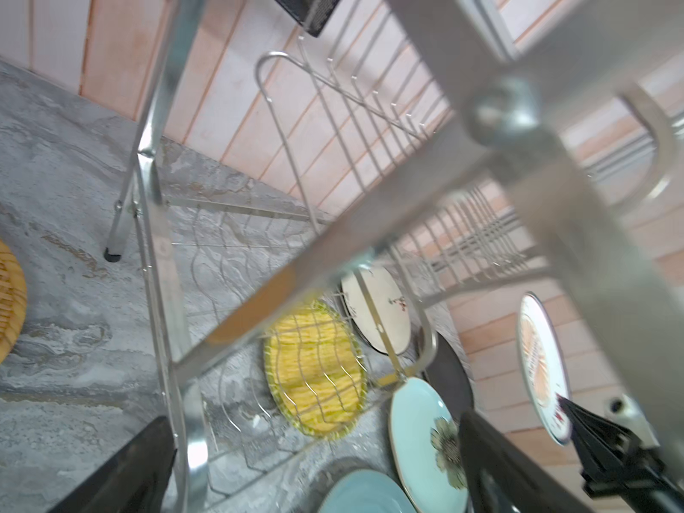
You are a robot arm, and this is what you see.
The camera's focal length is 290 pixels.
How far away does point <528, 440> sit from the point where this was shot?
701 millimeters or so.

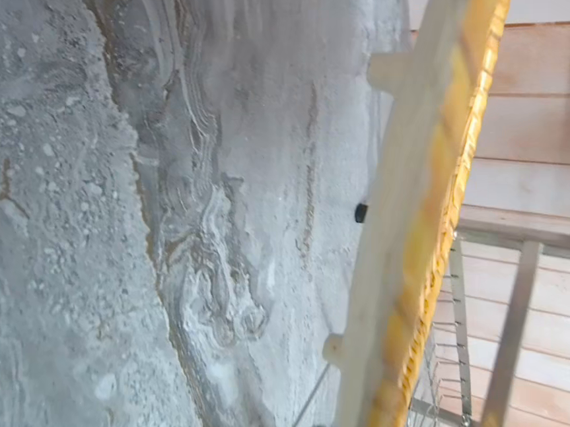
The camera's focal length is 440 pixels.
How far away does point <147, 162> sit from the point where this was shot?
210 millimeters or so.

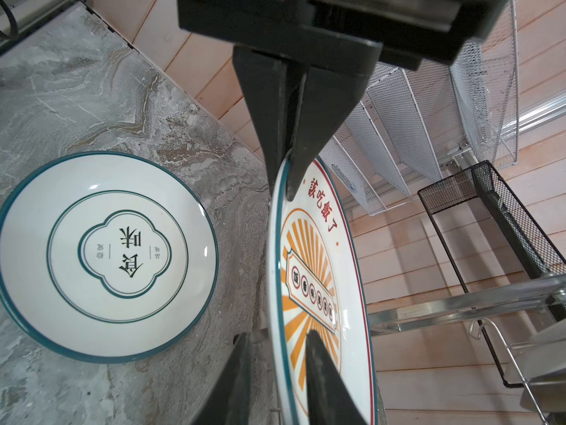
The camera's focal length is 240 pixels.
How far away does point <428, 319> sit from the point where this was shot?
263 millimeters or so.

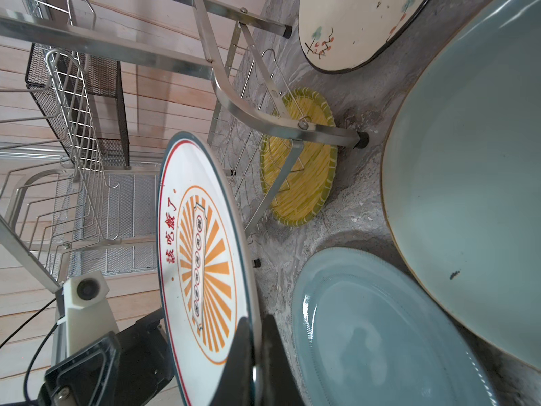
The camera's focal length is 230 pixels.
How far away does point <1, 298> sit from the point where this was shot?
570 millimeters or so.

